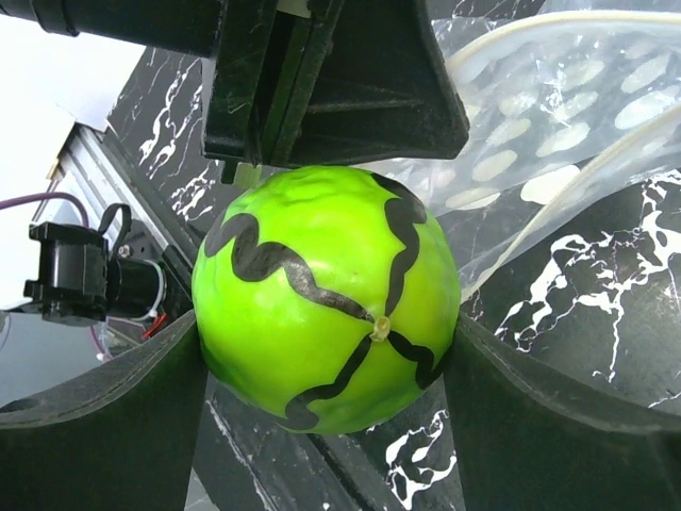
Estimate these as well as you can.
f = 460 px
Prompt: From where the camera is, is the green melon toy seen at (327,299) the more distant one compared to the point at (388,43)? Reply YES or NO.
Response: NO.

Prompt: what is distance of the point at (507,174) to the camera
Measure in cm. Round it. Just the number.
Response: 31

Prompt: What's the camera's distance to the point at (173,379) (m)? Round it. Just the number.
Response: 0.11

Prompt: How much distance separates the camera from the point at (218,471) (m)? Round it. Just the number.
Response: 0.41

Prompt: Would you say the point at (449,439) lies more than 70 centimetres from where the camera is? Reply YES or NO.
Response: NO.

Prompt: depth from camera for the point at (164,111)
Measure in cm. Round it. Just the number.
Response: 56

